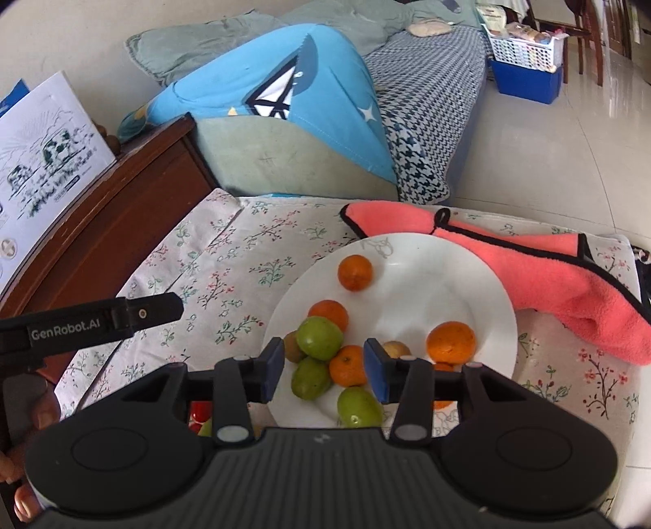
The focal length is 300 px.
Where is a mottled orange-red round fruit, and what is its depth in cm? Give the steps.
Location: (356, 269)
Opposite edges: (355, 254), (355, 291)
Apparent size = 291 - 254 = 37 px
Physical size ≈ 3.1 cm
Distance = focal length · physical size / apparent size = 300 · 3.1 / 37 = 25.1 cm
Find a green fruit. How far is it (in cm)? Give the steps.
Location: (320, 338)
Opposite edges: (300, 325), (338, 350)
Apparent size = √((338 - 300)² + (350 - 325)²) = 45 px
Physical size ≈ 3.2 cm
Distance = focal length · physical size / apparent size = 300 · 3.2 / 45 = 21.3 cm
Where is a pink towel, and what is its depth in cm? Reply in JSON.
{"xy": [543, 272], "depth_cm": 17.3}
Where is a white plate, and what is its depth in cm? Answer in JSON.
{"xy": [428, 281], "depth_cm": 24.1}
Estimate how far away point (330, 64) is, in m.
0.265
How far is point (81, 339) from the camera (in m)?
0.097
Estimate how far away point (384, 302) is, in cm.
24.9
